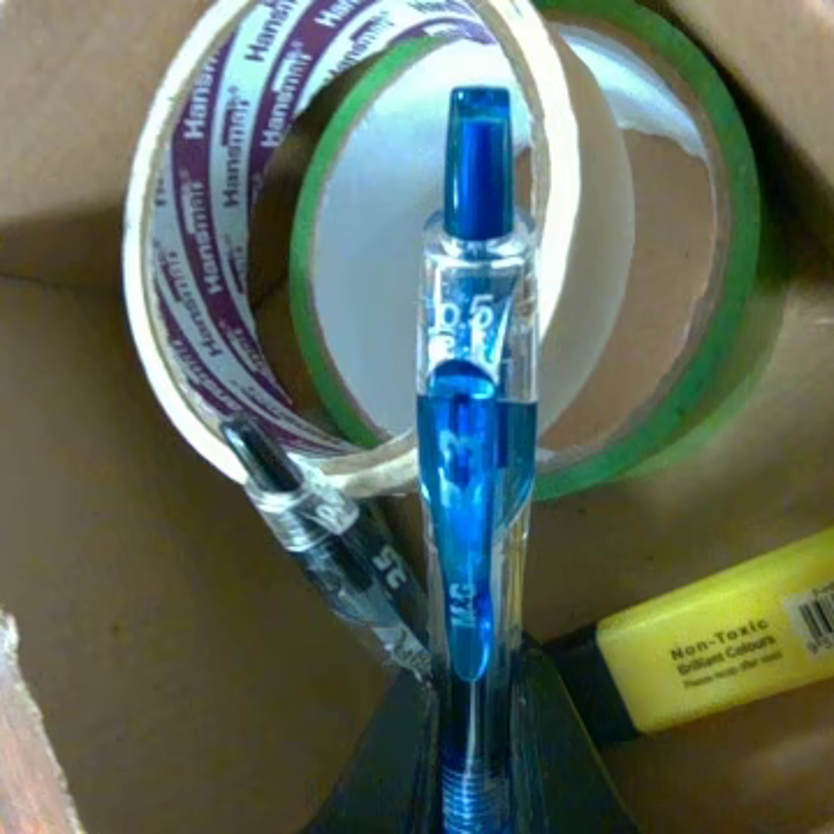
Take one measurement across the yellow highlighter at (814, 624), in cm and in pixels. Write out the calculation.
True size ≈ 2.5 cm
Opposite edges: (788, 544), (831, 674)
Size in pixels = √((831 − 788)² + (674 − 544)²) = 137 px
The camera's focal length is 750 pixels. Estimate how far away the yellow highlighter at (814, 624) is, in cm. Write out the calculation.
Distance = focal length × true size / size in pixels = 750 × 2.5 / 137 = 13.7 cm
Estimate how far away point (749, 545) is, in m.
0.161
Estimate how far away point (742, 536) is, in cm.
16.1
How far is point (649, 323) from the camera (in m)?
0.167
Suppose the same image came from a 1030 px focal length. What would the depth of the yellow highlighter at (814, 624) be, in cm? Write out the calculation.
Distance = focal length × true size / size in pixels = 1030 × 2.5 / 137 = 18.8 cm
